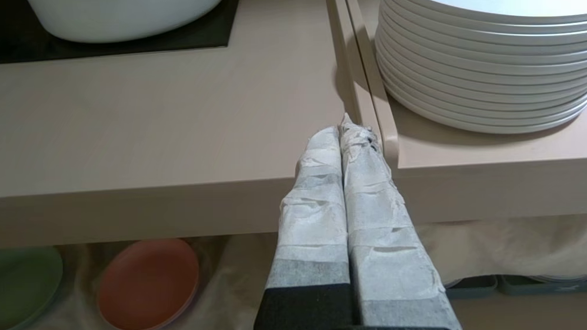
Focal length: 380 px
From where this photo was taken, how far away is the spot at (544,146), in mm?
~343 mm
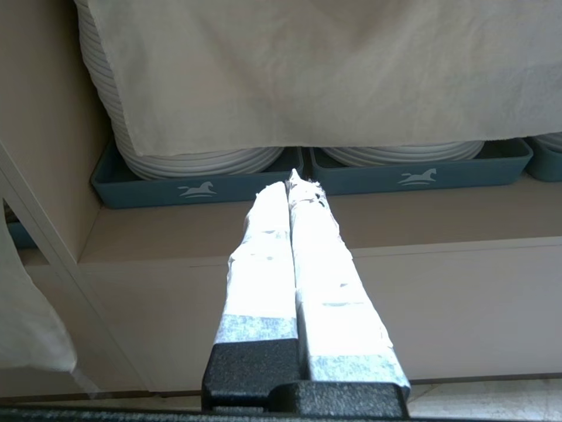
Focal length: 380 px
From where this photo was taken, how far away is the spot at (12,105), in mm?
~305 mm
